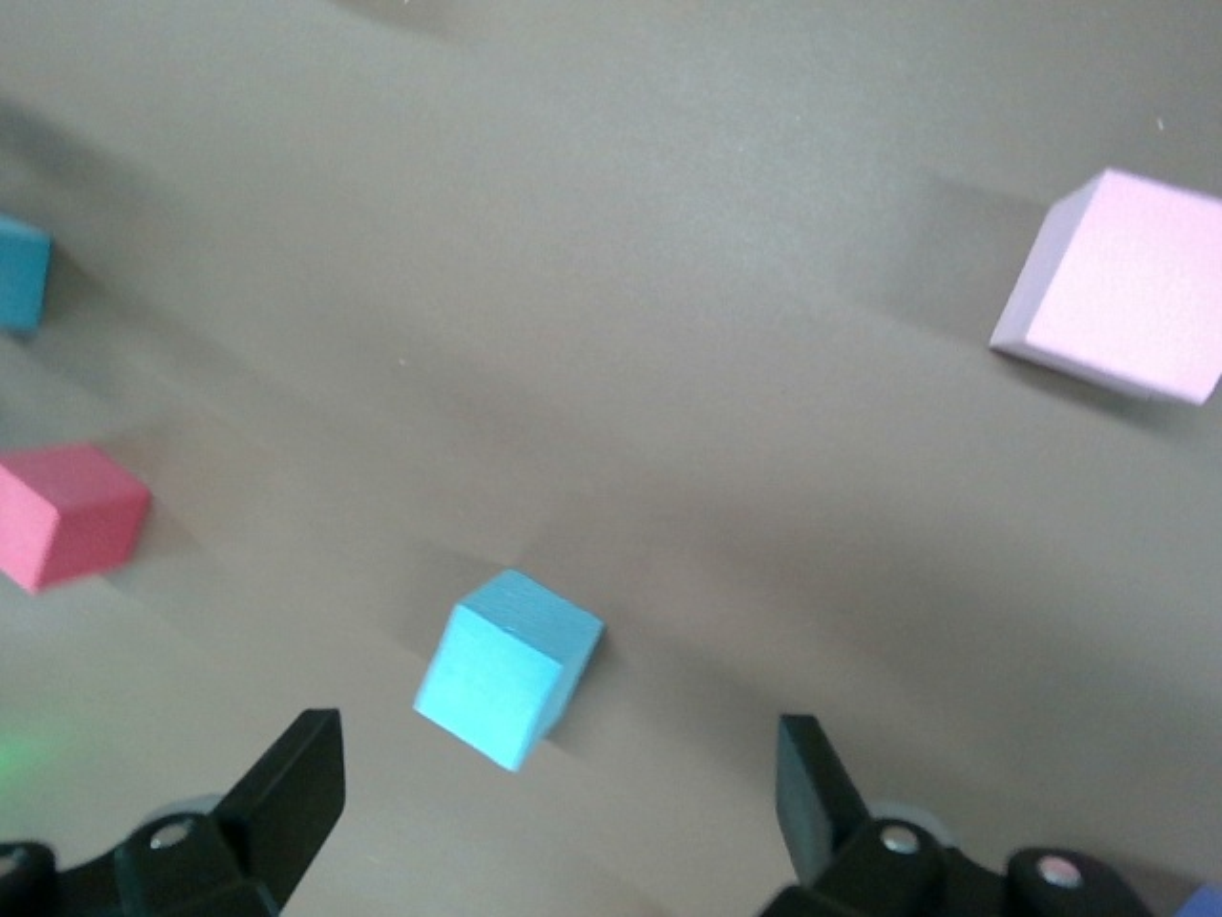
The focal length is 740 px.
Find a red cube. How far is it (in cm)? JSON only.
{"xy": [73, 507], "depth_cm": 41.9}
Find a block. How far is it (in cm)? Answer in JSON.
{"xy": [506, 667], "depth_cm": 33.8}
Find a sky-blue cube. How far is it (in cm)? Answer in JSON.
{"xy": [27, 297], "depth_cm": 46.2}
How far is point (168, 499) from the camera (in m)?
0.462
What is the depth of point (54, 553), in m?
0.421
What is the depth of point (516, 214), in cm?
37.1
